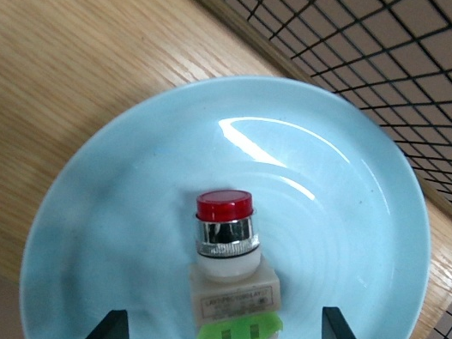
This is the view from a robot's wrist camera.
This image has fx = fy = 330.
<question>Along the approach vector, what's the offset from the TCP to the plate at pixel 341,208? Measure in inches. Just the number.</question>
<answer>0.4</answer>
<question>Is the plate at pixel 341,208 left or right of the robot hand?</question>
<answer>right</answer>
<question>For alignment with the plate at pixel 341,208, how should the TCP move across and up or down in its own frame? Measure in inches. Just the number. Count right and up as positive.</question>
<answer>[2.3, 2.1]</answer>
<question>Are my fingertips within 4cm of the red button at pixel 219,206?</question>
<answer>no</answer>
